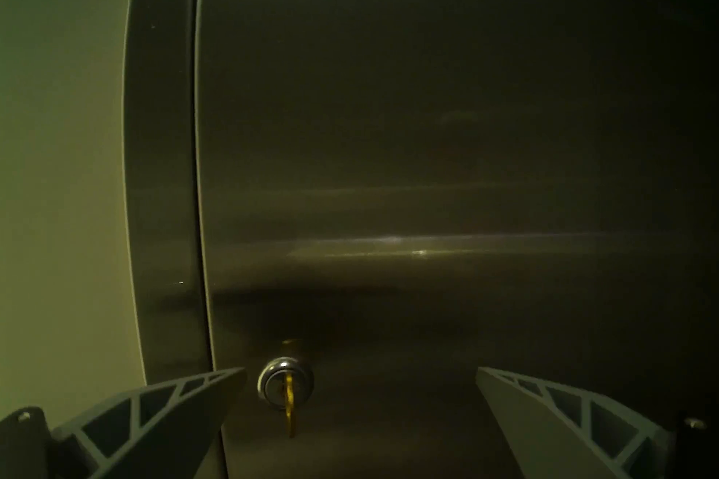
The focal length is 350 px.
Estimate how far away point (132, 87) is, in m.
0.11
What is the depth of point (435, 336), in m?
0.15
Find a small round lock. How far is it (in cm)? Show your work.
Pixel: (272, 382)
Edge pixels: (260, 374), (311, 392)
Size in pixels = sqrt((311 - 260)^2 + (392 - 374)^2) = 54 px
Real size ≈ 2.1 cm
Depth = focal length * real size / size in pixels = 350 * 2.1 / 54 = 13.6 cm
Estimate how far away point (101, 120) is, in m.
0.12
